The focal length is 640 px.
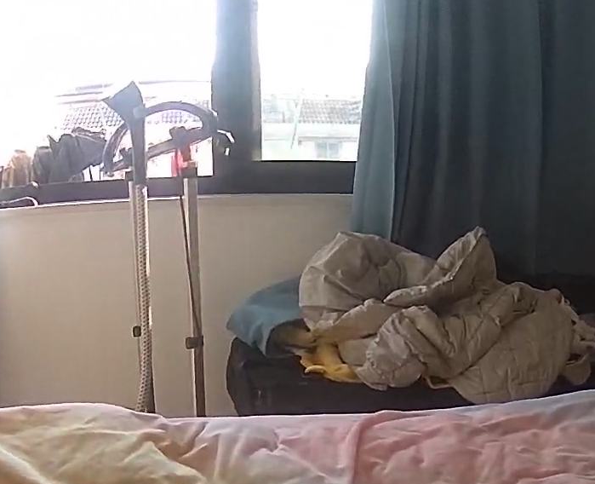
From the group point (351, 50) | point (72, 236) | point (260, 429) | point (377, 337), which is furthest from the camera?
point (351, 50)

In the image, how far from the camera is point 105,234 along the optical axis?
177.2cm

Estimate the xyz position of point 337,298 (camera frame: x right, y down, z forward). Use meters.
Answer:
(0.095, 0.134, 1.520)

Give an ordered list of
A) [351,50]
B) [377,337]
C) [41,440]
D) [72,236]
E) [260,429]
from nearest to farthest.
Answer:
[41,440] < [260,429] < [377,337] < [72,236] < [351,50]

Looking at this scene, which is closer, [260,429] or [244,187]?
[260,429]

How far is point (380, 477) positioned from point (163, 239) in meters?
1.311

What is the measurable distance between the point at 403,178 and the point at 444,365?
2.015 feet

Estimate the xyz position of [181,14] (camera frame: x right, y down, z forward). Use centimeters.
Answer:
(-35.7, -74.4, 195.0)

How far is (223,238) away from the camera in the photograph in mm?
1856

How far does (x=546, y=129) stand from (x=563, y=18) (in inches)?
15.25

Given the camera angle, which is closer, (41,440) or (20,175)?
(41,440)

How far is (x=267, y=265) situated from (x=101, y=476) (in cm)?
135.3

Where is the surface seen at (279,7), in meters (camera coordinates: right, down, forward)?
(-0.049, -0.755, 1.952)

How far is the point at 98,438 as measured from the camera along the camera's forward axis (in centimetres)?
57.5

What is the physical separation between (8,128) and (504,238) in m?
1.611

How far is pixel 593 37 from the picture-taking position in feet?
6.187

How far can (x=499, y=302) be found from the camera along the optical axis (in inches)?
56.17

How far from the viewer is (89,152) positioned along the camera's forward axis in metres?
1.983

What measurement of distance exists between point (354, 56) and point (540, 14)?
0.620m

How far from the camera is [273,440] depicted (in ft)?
2.067

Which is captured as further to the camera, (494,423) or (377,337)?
(377,337)

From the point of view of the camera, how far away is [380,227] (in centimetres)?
177.4

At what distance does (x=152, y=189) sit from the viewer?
6.066 ft
